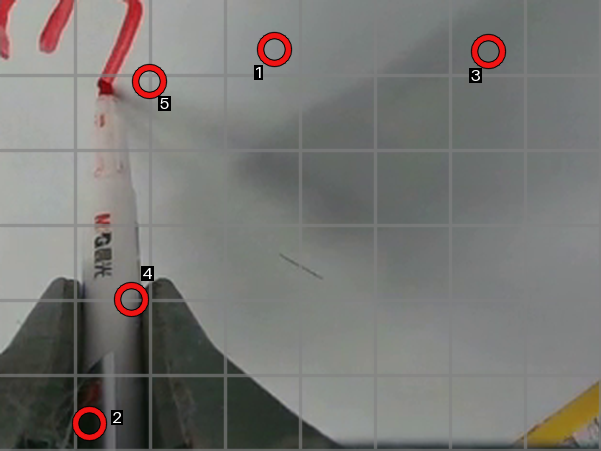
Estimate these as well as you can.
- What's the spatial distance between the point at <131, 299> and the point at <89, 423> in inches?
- approx 1.1 inches
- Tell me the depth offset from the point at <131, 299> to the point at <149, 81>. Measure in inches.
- Roughly 1.7 inches farther from the camera.
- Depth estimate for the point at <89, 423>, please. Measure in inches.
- It's 4.1 inches away.
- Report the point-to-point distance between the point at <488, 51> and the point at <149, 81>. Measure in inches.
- Around 2.6 inches.
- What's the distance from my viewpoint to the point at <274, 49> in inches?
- About 6.4 inches from the camera.
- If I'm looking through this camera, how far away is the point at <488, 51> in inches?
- The depth is 6.0 inches.
